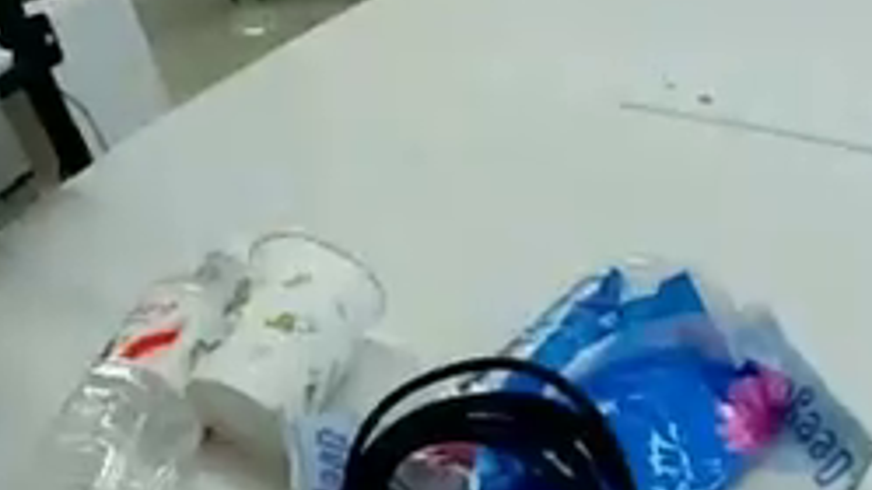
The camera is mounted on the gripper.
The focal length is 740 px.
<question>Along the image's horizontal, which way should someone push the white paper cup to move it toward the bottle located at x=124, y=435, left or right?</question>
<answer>left</answer>
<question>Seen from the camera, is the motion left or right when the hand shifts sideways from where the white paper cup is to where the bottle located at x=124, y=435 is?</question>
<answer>left</answer>
